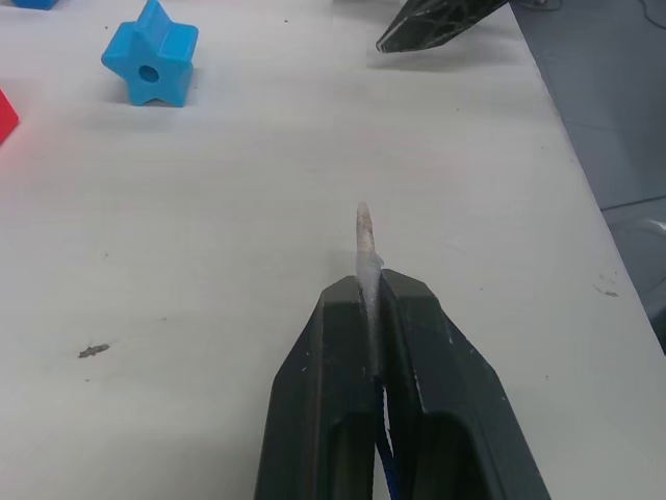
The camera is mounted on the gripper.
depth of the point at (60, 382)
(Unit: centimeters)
10.3

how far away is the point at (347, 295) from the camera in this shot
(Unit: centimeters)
8.3

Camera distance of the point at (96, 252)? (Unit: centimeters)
12.7

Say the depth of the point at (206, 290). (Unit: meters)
0.121

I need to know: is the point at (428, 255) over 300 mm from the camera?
No

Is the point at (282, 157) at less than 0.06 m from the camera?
No

